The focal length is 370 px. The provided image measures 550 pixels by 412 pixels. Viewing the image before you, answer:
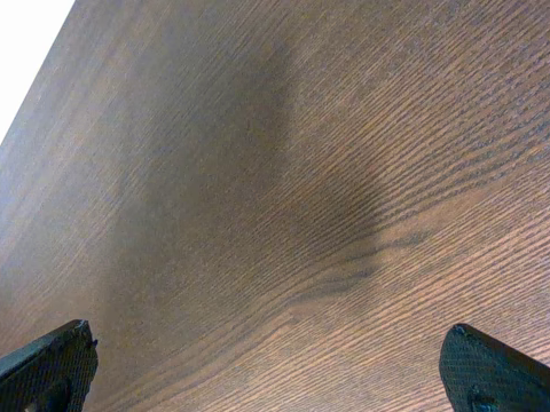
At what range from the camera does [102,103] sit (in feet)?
1.226

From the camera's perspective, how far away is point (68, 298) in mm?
399

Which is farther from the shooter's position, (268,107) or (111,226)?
(111,226)

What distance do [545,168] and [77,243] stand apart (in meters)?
0.406

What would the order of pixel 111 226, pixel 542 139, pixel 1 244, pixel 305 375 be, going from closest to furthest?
1. pixel 542 139
2. pixel 305 375
3. pixel 111 226
4. pixel 1 244

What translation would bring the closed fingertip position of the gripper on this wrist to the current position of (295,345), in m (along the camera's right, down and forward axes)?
(0.015, 0.056, 0.146)

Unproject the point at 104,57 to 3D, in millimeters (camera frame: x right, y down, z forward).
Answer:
(-174, -152, 374)

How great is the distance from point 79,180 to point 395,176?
1.091 ft

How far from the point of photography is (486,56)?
0.186 meters

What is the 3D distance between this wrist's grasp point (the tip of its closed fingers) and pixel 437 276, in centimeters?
13.3

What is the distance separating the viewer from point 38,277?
439 mm

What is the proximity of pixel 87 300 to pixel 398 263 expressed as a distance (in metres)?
0.318

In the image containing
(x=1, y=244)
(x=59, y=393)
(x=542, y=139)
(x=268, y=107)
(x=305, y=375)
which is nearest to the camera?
(x=59, y=393)

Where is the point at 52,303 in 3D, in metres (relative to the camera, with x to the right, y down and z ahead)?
(-0.255, 0.112, 0.417)

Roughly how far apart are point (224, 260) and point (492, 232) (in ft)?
0.573

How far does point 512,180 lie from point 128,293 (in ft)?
1.019

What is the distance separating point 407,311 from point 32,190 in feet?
1.495

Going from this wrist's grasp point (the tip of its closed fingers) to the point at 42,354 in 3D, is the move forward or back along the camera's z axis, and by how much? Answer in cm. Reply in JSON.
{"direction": "back", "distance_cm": 2.2}

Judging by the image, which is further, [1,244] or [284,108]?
[1,244]

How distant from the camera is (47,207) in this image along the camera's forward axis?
430 mm

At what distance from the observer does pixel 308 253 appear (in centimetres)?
23.8

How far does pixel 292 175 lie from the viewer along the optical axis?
0.809 ft

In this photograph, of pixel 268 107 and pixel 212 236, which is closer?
pixel 268 107

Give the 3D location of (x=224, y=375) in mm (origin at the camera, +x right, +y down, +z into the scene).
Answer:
(-38, 126, 274)

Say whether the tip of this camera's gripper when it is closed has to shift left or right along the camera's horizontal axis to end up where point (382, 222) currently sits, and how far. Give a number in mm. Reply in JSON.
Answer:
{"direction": "right", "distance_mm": 63}

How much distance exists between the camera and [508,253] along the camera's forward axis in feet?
0.587

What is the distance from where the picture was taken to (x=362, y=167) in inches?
8.68
